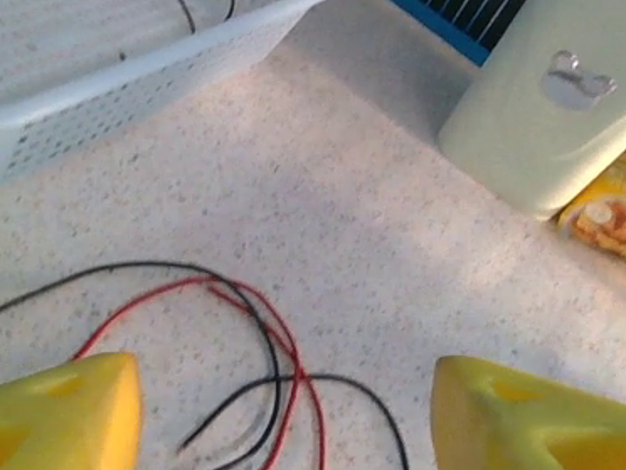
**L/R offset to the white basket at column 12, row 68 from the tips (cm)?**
It's 18.9 centimeters left.

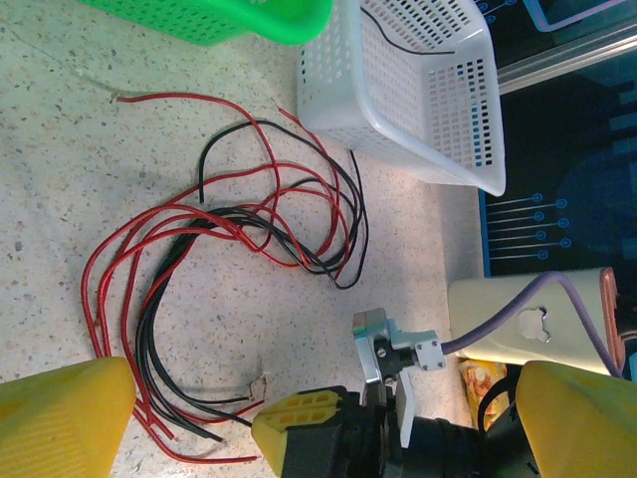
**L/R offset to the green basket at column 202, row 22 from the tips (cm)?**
It's 8.2 centimeters left.

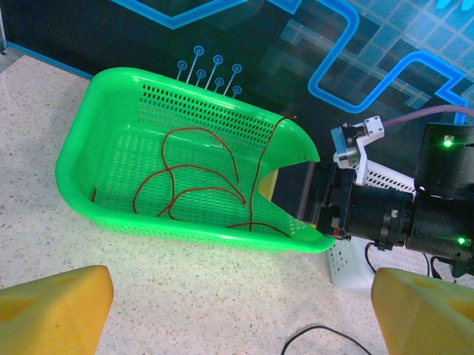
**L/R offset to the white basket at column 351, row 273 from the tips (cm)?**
It's 16.0 centimeters right.

